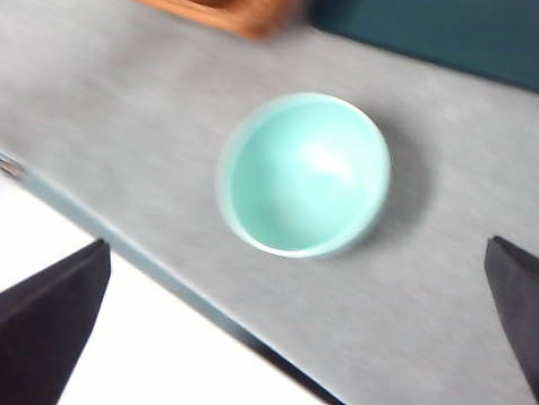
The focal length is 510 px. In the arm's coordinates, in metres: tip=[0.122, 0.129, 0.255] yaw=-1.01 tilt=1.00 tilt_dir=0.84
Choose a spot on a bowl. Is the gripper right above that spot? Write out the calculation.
Bowl: at (307, 178)
Going straight down, the gripper lands at: (447, 380)
Offset right in the image ≈ -0.084 m
Offset up in the image ≈ 0.143 m
Image right, in the arm's axes = (cos(yaw), sin(yaw)) = (cos(-1.01), sin(-1.01)) = (0.532, -0.847)
Image up, in the arm's axes = (-sin(yaw), cos(yaw)) = (0.847, 0.532)
Move = offset right × image right + offset up × image up = -0.084 × (0.532, -0.847) + 0.143 × (0.847, 0.532) = (0.076, 0.147) m
New position = tip + move = (0.122, 0.129) + (0.076, 0.147) = (0.198, 0.276) m
Distance to move = √(0.076² + 0.147²) = 0.165 m
Lined up (within 0.02 m)? 0.165 ≥ 0.02, so no
